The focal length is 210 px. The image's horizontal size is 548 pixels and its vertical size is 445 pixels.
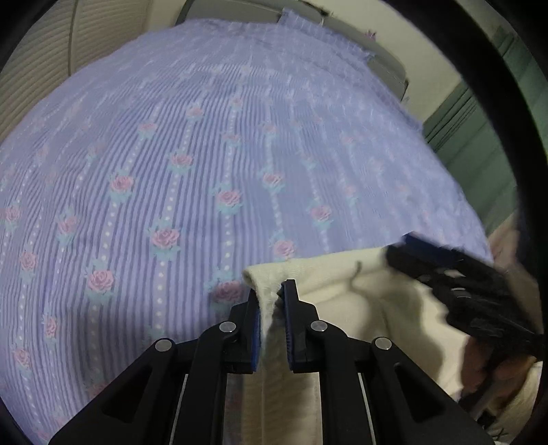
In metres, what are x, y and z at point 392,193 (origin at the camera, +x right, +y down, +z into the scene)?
(0.210, -0.067, 0.315)

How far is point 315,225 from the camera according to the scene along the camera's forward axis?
0.674ft

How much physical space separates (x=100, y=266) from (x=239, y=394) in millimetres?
134

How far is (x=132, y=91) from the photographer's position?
0.207 meters

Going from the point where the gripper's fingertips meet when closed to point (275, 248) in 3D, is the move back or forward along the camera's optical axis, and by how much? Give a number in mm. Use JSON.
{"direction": "forward", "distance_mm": 45}

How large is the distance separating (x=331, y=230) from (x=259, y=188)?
84mm

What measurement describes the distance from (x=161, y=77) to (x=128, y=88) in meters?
0.065

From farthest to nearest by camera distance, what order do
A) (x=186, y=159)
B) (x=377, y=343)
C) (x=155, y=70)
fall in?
(x=155, y=70) → (x=186, y=159) → (x=377, y=343)

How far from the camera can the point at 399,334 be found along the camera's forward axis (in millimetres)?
147

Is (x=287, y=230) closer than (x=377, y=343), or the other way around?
(x=377, y=343)

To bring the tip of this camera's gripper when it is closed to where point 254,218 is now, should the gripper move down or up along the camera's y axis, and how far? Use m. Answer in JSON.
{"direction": "up", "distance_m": 0.047}

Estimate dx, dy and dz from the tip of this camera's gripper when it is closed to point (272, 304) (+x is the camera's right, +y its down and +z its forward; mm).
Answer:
(1, 5, -18)

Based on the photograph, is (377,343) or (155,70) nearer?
(377,343)

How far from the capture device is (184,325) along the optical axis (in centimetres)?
12.4

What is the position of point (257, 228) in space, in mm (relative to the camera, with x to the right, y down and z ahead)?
(-11, -4, 179)

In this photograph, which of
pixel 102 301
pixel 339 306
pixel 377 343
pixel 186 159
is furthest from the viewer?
pixel 186 159

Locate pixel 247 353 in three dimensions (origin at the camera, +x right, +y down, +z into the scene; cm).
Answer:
(-0.9, 4.4, 6.7)

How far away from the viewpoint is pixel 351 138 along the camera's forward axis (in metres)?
0.353

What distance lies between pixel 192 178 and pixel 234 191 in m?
0.041

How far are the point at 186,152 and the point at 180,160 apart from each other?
0.013 meters

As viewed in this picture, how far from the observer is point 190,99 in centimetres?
23.4

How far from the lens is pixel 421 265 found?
14.3 cm

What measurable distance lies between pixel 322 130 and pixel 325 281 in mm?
276

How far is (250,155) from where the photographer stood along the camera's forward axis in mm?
219

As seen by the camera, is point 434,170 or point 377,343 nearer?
point 377,343

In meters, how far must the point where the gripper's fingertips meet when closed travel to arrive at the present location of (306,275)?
0.026

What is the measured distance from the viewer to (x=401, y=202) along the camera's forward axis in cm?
31.8
